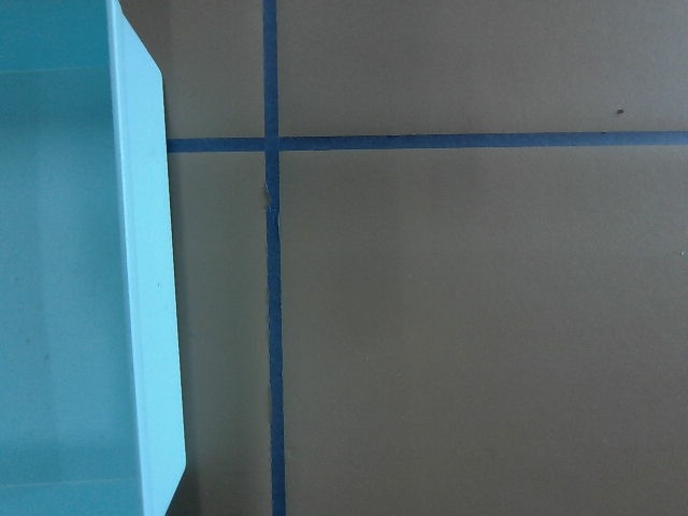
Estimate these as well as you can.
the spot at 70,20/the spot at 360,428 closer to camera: spot at 70,20
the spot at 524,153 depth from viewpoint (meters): 0.37
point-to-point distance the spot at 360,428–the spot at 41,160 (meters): 0.31
